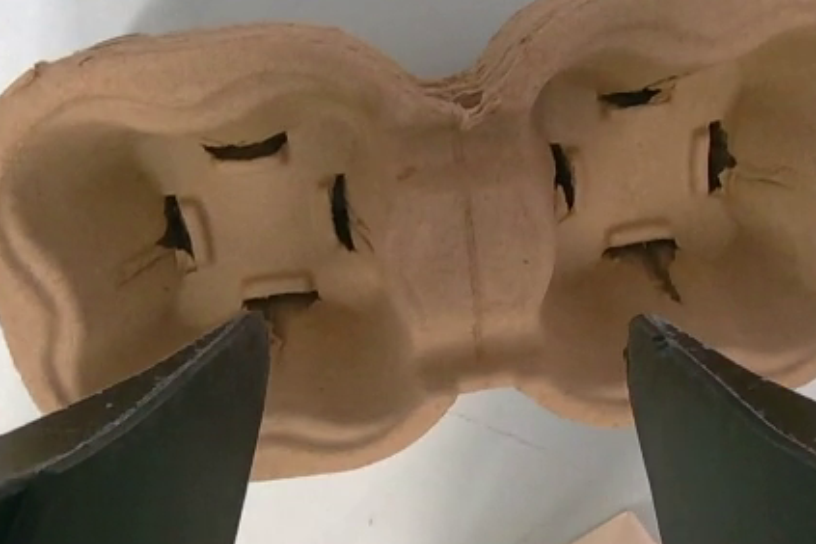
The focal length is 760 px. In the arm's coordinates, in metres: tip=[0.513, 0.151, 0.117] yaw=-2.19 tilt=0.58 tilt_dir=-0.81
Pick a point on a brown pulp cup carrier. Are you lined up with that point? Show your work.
Brown pulp cup carrier: at (680, 145)
Spot straight below the gripper: (433, 283)
Offset right in the picture ≈ 0.073 m
Offset up in the picture ≈ 0.021 m
Picture right, in the arm's axes = (cos(yaw), sin(yaw)) = (cos(-2.19), sin(-2.19)) = (-0.580, -0.814)
Picture up, in the arm's axes = (-sin(yaw), cos(yaw)) = (0.814, -0.580)
Move = offset right * picture right + offset up * picture up = 0.073 * (-0.580, -0.814) + 0.021 * (0.814, -0.580) = (-0.025, -0.072) m
New position = tip + move = (0.513, 0.151) + (-0.025, -0.072) = (0.488, 0.079) m
Distance to move = sqrt((-0.025)^2 + (-0.072)^2) = 0.076 m
Lined up (within 0.02 m)? 0.076 >= 0.02, so no
